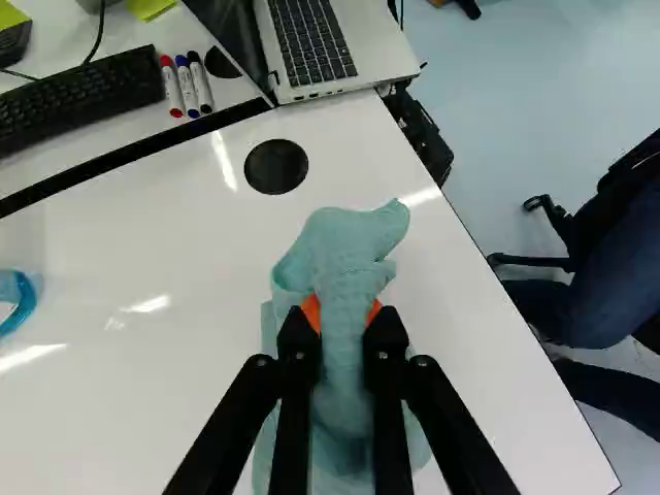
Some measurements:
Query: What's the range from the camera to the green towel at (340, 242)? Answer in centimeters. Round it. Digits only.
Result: 14
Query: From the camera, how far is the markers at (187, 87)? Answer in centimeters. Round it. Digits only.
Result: 36
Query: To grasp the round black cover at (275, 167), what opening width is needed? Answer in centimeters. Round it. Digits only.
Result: 9
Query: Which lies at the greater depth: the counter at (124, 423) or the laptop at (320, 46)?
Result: laptop
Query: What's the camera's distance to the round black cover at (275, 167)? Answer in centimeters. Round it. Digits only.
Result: 34
